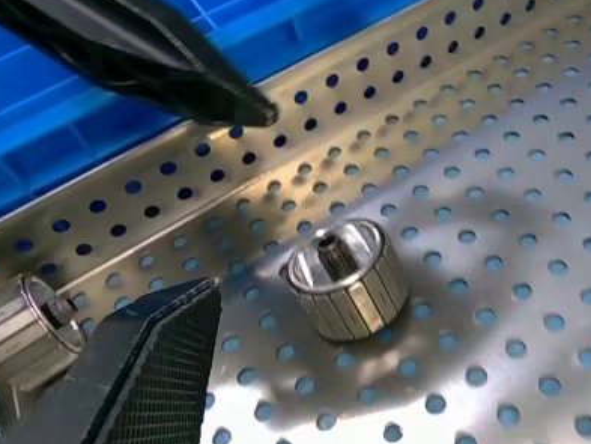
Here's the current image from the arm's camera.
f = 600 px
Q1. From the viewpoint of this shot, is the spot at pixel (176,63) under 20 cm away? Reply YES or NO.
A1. YES.

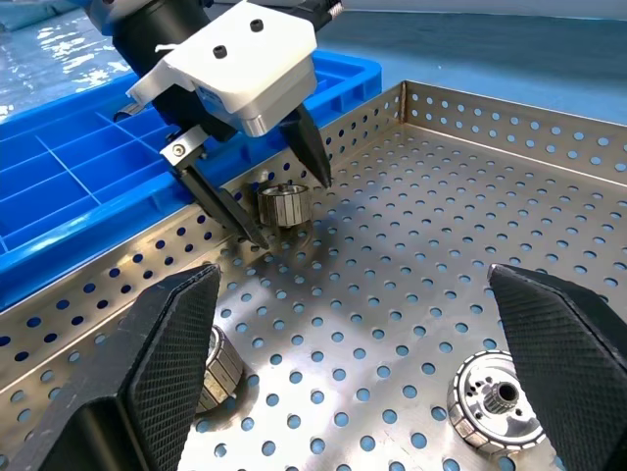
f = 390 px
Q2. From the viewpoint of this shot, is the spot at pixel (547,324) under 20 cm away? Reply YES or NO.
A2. YES.

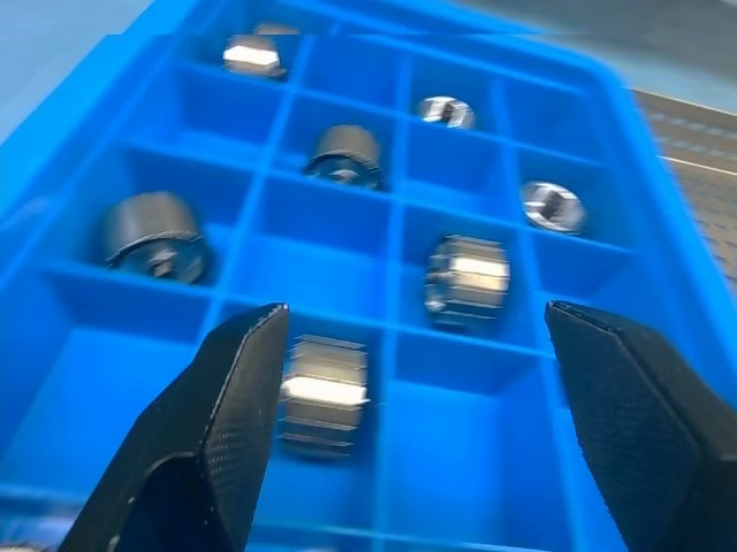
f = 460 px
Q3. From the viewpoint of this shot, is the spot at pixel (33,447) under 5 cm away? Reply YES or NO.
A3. NO.

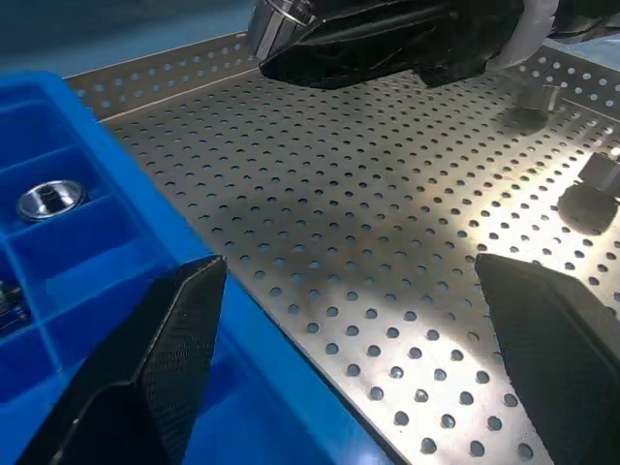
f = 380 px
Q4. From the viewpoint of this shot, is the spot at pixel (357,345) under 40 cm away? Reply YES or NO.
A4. YES.

